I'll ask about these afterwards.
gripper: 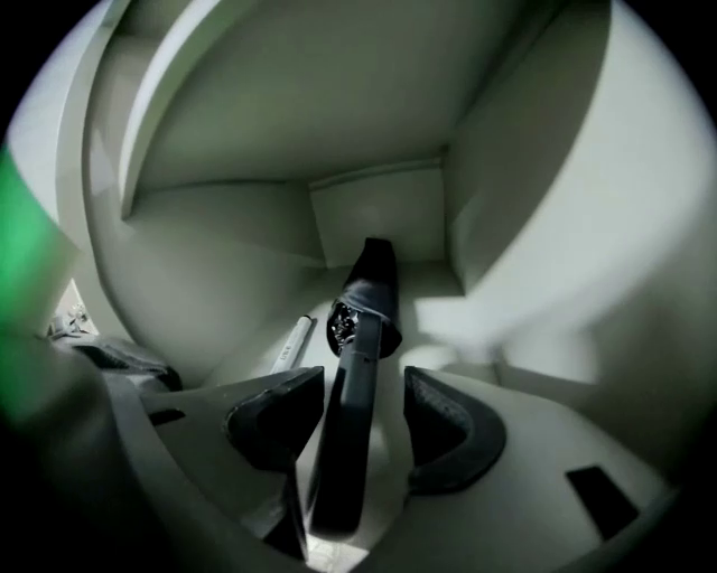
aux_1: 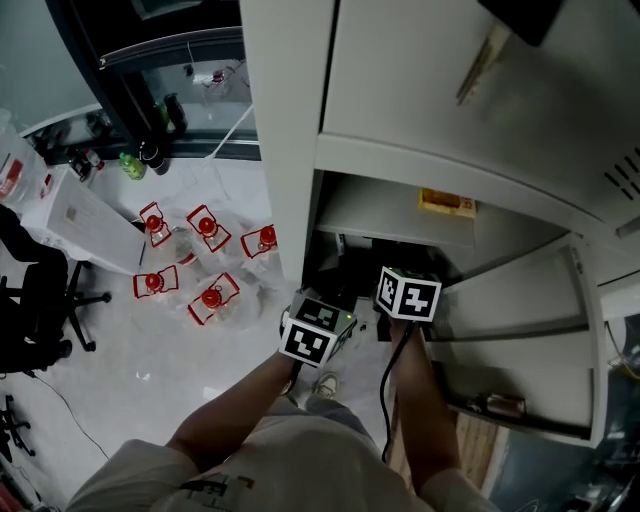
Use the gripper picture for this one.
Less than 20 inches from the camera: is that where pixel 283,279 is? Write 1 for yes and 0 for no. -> 1
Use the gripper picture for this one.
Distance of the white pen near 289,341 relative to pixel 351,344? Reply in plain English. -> Somewhere around 3.8 inches.
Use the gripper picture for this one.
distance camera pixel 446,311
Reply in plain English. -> Pixel 446,311 sits about 7.5 inches away.
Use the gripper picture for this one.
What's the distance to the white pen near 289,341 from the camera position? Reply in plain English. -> About 6.8 inches.
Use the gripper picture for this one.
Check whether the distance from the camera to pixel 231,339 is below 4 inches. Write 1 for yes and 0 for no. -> 0
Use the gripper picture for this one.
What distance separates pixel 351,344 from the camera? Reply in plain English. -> About 4.4 inches from the camera.
